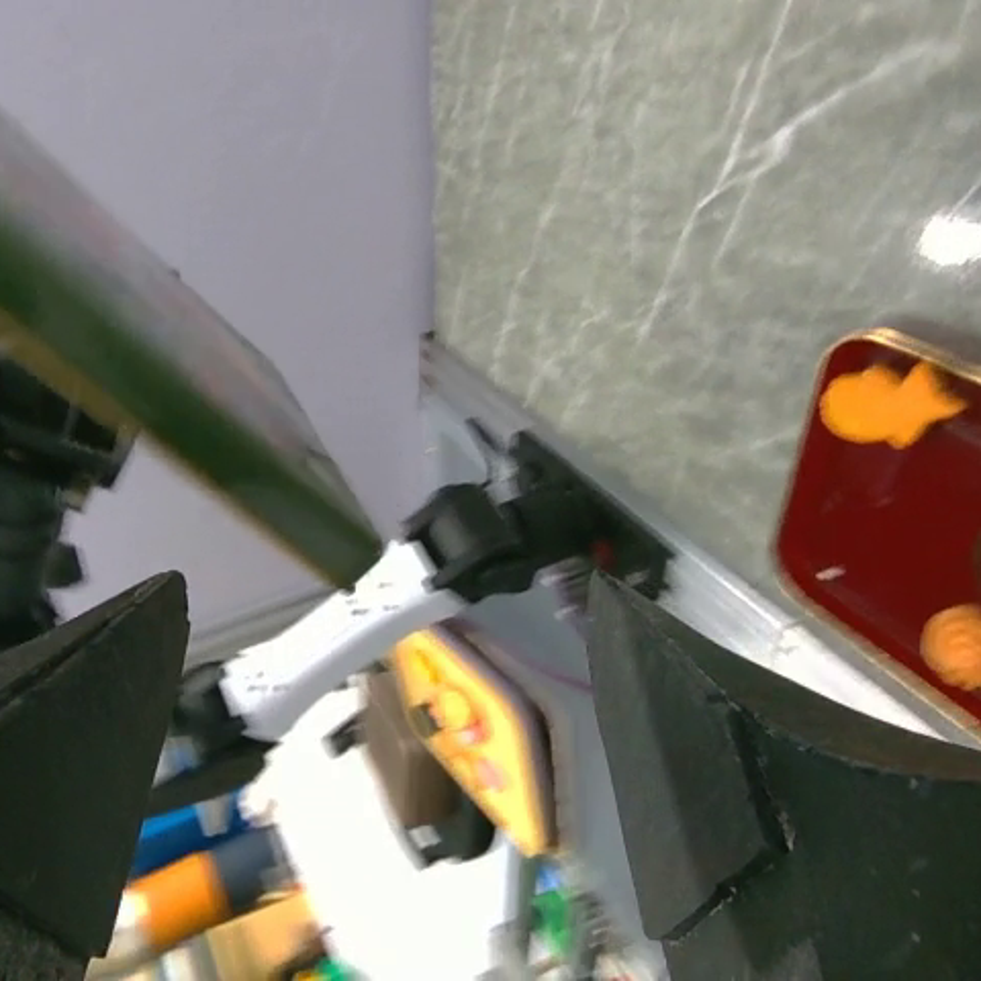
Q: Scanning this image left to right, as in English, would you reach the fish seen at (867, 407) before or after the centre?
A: After.
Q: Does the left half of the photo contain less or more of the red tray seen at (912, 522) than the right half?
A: Less.
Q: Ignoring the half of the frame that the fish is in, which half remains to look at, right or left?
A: Left.
